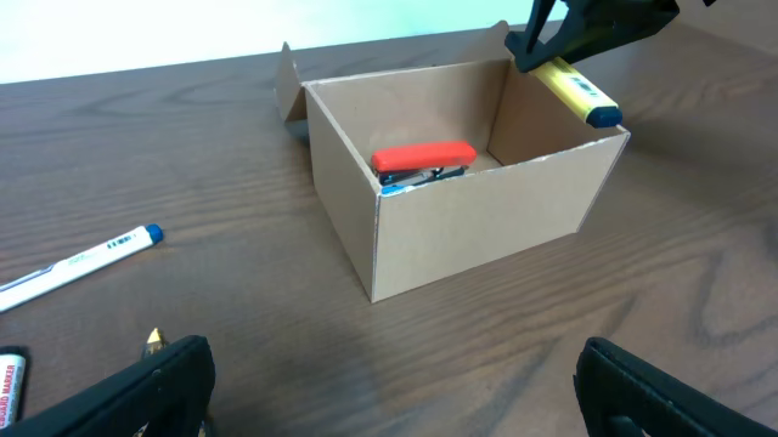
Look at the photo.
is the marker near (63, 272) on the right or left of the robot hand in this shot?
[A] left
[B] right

[A] left

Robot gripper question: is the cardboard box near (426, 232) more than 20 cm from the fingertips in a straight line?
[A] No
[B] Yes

[A] No

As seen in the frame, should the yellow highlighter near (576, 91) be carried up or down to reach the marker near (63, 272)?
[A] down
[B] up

[A] down

